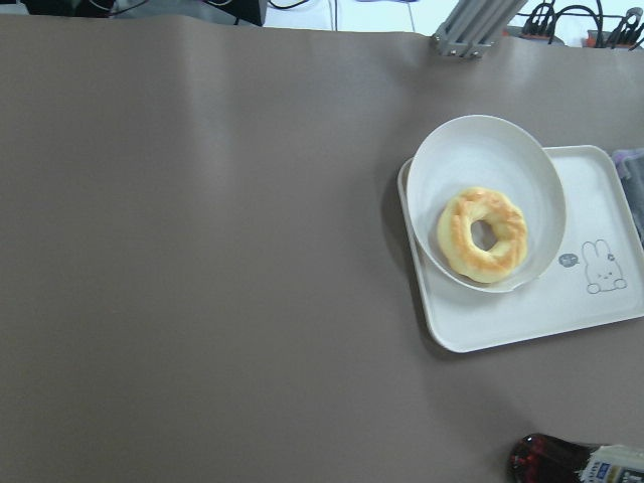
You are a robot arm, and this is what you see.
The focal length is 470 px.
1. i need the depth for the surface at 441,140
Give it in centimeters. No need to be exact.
53 centimeters
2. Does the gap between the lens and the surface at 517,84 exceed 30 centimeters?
Yes
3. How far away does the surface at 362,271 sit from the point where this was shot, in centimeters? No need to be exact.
49 centimeters
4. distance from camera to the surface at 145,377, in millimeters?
419 millimeters
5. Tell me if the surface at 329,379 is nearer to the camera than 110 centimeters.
Yes
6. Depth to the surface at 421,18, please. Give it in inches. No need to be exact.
29 inches
